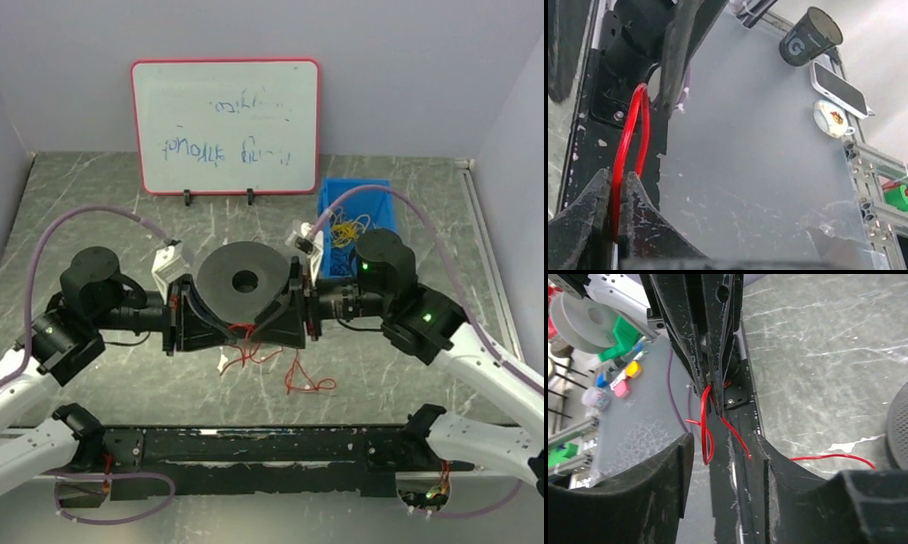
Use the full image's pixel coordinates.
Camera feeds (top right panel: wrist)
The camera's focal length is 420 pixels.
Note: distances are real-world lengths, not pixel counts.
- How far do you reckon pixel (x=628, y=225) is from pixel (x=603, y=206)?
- 1.6 cm
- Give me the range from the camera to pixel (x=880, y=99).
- 149.1 cm
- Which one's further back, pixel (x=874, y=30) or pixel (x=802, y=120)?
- pixel (x=874, y=30)
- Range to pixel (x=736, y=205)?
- 57.7 cm
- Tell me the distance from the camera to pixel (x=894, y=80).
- 141.8 cm
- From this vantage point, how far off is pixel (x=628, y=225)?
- 9.1 cm
